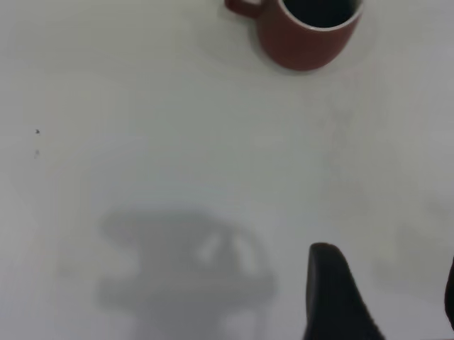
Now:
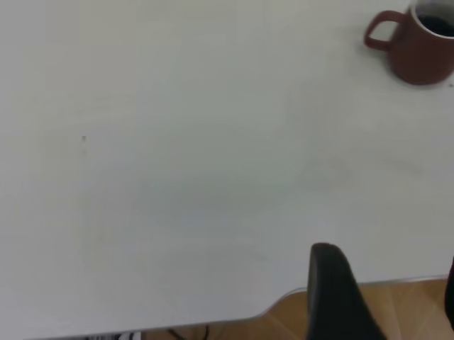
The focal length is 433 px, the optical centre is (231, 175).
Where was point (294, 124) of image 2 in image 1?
[304, 136]
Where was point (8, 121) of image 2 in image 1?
out of view
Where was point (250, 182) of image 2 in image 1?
[242, 211]
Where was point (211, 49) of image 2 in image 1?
[207, 13]
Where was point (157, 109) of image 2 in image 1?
[131, 98]
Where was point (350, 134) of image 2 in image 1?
[369, 155]
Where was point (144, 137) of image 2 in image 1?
[114, 139]
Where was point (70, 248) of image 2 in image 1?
[22, 280]
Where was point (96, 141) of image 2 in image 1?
[51, 139]
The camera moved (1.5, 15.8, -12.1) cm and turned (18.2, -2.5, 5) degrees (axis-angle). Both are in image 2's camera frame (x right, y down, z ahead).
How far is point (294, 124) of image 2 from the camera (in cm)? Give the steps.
Match in image 1: (304, 136)
Lens distortion: small
Without the rotation = (304, 136) rotated by (-18.2, 2.5, -5) degrees = (328, 268)
Parallax in y = 268 - 124 = 144 px
Pixels from centre = 268 - 175 = 93 px
Depth = (focal length · move down - pixels from centre · move ahead) / parallax = (433 · 15.8 - 93 · (-12.1)) / 144 = (6841.4 - (-1125.3)) / 144 = 7966.7 / 144 = 55.3 cm
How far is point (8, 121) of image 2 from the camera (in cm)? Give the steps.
Match in image 1: out of view, so can't triangulate
Depth ≈ 55.7 cm
